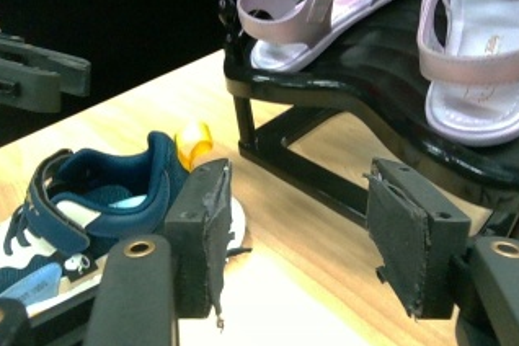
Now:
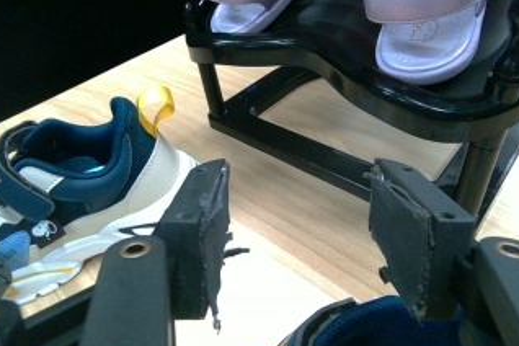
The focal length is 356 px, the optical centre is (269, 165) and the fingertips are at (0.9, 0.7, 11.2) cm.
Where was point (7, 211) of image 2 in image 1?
[40, 242]
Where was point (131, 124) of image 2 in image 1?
[170, 162]
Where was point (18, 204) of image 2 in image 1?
[53, 237]
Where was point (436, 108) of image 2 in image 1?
[487, 173]
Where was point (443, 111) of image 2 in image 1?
[494, 178]
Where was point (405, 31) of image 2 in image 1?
[459, 88]
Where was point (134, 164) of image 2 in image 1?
[170, 200]
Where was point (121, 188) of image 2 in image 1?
[156, 225]
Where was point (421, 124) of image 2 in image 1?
[468, 188]
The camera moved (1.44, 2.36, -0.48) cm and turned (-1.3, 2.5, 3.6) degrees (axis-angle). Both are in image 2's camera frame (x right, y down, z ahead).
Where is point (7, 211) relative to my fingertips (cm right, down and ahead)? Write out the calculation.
Match in image 1: (40, 242)
Lens distortion: small
With the camera's turn undone = (40, 242) rotated by (1.3, -2.5, -3.6) degrees = (24, 251)
Disparity in y = 251 - 211 = 40 px
Pixels from centre = 251 - 165 = 86 px
Depth = (focal length × move down - pixels from centre × move ahead) / disparity = (356 × 2.36 - 86 × (-0.48)) / 40 = (840.16 - (-41.28)) / 40 = 881.44 / 40 = 22.0 cm
Right of the camera ≈ -16.4 cm
Down from the camera ≈ 2.8 cm
Offset = (right, down, depth) - fingertips = (-16.4, 2.8, 22.0) - (0.9, 0.7, 11.2) = (-17.3, 2.1, 10.8) cm
If I closed now, would that point be between the fingertips? no
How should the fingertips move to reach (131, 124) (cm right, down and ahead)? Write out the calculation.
Match in image 1: (170, 162)
Lens distortion: small
With the camera's turn undone = (170, 162) rotated by (1.3, -2.5, -3.6) degrees = (153, 161)
Disparity in y = 161 - 124 = 37 px
Pixels from centre = 161 - 165 = -4 px
Depth = (focal length × move down - pixels from centre × move ahead) / disparity = (356 × 2.36 - (-4) × (-0.48)) / 37 = (840.16 - 1.92) / 37 = 838.24 / 37 = 22.7 cm
Right of the camera = (x - centre x) × depth / focal length = (131 - 269) × 22.7 / 356 = -8.8 cm
Down from the camera = (y - centre y) × depth / focal length = (124 - 165) × 22.7 / 356 = -2.6 cm
Offset = (right, down, depth) - fingertips = (-8.8, -2.6, 22.7) - (0.9, 0.7, 11.2) = (-9.7, -3.3, 11.5) cm
If I closed now, would that point be between the fingertips? no
